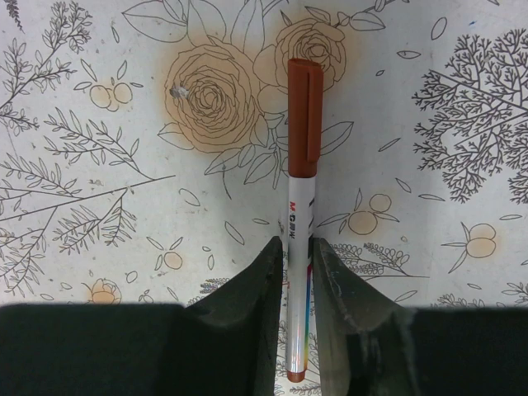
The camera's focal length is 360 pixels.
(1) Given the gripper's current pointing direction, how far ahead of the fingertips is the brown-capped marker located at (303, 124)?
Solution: 0.8 in
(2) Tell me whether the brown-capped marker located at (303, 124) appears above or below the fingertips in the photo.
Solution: above
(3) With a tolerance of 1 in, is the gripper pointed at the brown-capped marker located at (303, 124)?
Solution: no
